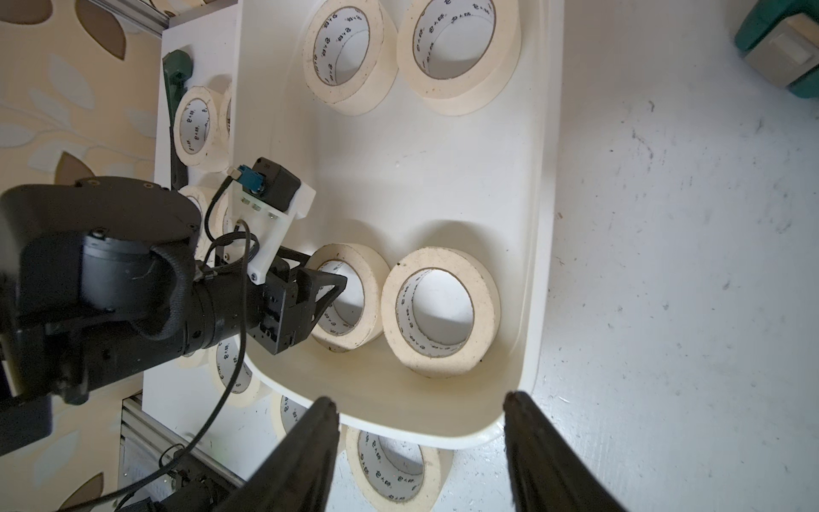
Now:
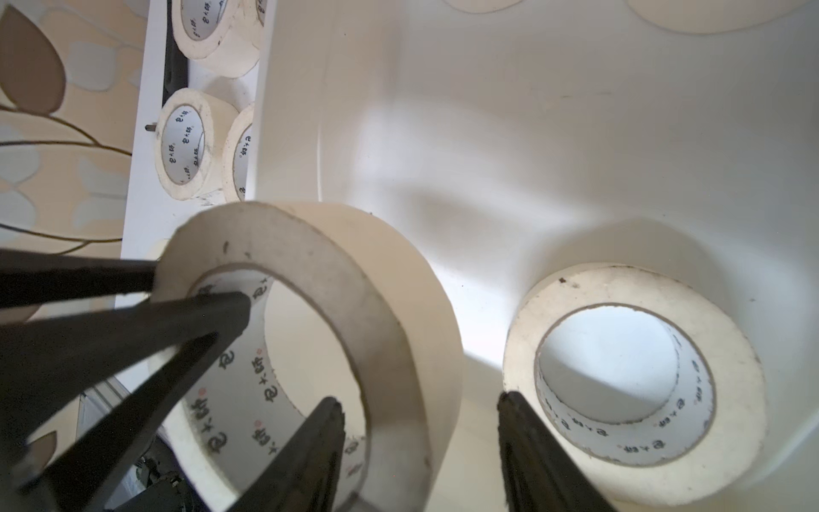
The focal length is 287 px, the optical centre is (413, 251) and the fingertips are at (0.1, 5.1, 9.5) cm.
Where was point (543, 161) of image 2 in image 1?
[400, 191]
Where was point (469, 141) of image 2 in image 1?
[362, 187]
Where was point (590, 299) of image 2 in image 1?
[412, 270]
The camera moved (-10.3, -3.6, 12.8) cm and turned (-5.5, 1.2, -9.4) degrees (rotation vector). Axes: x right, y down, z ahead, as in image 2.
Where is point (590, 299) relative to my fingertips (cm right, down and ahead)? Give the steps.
Match in image 1: (412, 270)
Lens distortion: small
Corrected for the turn = (412, 270) rotated by (5.5, -1.2, 9.4) degrees = (405, 242)
Parallax in x = 405 - 590 = -185 px
Pixels from centre = 405 - 413 = -8 px
Depth = (focal length · move right - pixels from centre · move ahead) / parallax = (287 · (-10.3) - (-8) · 12.8) / (-185) = (-2956.1 - (-102.4)) / (-185) = -2853.7 / (-185) = 15.4 cm
Right of the camera ≈ 9.4 cm
Down from the camera ≈ 2.4 cm
From the fingertips = (right, down, depth) - fingertips = (9.4, 2.4, 15.4) - (0.1, 5.1, 9.5) = (9.3, -2.7, 5.9) cm
Is that point where the fingertips would close? no
